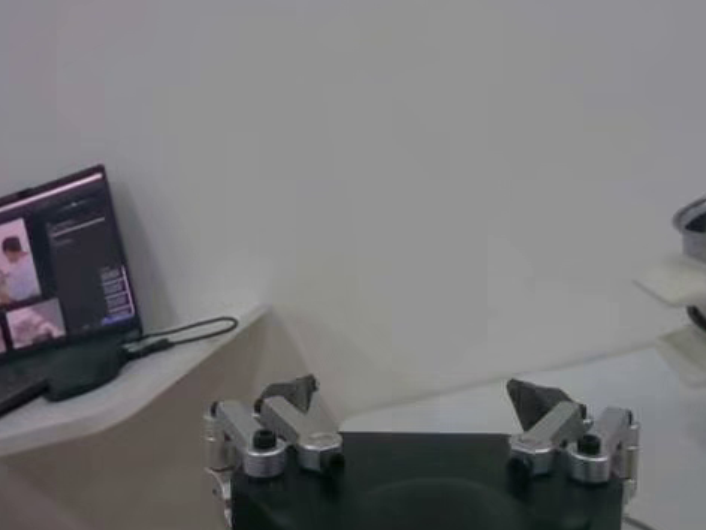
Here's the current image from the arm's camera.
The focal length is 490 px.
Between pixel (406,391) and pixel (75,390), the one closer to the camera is pixel (75,390).
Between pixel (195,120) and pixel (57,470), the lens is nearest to pixel (195,120).
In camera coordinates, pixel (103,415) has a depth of 43.0 centimeters.
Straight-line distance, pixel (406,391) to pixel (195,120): 49.0 centimeters.
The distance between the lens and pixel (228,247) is 73.5 centimeters.
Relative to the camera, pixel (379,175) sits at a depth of 67.2 centimeters.
